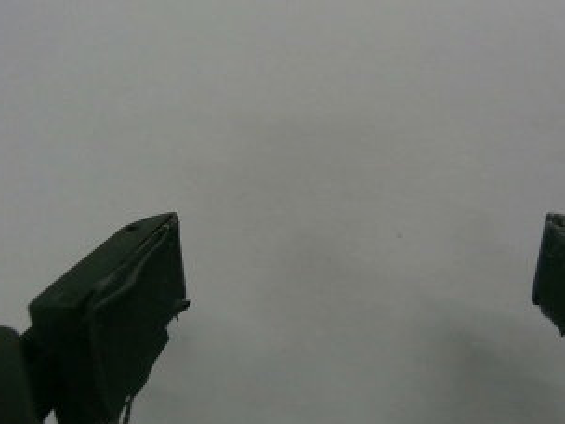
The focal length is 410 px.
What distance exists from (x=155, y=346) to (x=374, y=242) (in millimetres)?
79

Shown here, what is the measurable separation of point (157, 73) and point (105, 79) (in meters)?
0.023

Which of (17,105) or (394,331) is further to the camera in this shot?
(17,105)

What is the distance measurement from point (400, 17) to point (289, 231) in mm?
124

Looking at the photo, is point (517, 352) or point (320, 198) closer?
point (517, 352)

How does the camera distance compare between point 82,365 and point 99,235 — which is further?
point 99,235

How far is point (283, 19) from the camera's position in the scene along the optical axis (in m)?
0.197

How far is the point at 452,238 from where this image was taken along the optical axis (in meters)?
0.133

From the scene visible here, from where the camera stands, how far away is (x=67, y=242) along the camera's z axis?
0.149 metres

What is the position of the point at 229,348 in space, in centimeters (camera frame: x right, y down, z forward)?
(-1.6, 4.2, 12.5)

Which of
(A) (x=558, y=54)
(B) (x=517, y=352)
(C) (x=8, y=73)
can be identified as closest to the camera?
(B) (x=517, y=352)

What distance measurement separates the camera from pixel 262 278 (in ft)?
0.441

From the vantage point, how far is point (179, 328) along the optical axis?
13.0cm

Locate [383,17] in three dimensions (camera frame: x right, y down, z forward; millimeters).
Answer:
(49, -94, 191)

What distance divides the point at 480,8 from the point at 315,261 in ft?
0.505

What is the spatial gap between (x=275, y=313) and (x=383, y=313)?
0.034m

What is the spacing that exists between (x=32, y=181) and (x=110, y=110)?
41mm

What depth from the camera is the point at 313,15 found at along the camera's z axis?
7.75 inches

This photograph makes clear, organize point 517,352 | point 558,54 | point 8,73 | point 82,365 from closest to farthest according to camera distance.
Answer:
point 82,365 < point 517,352 < point 558,54 < point 8,73

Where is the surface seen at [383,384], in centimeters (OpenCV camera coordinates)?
(3.0, 5.0, 11.5)

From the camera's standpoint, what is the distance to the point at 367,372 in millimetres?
117

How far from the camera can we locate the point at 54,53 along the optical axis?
7.98 inches

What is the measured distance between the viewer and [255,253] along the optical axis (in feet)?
0.455
